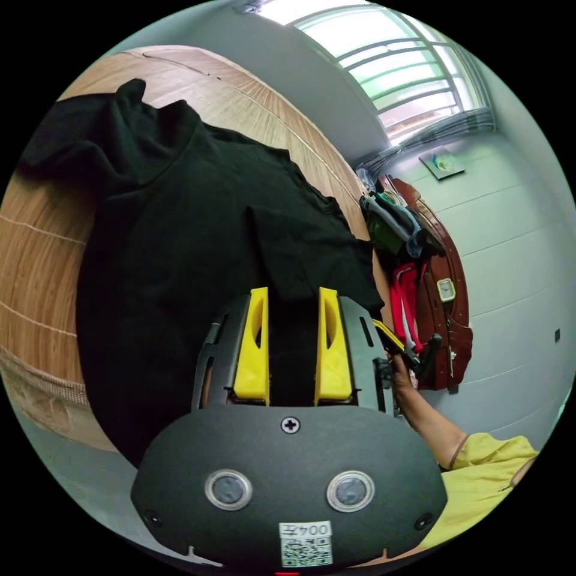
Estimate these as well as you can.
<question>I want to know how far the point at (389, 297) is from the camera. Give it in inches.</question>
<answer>approx. 45.4 inches</answer>
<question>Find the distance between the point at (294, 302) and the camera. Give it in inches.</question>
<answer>approx. 10.8 inches</answer>
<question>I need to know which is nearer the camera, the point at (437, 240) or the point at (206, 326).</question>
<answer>the point at (206, 326)</answer>
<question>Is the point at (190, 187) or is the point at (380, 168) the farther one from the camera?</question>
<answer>the point at (380, 168)</answer>
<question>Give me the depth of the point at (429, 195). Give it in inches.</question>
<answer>approx. 74.3 inches</answer>
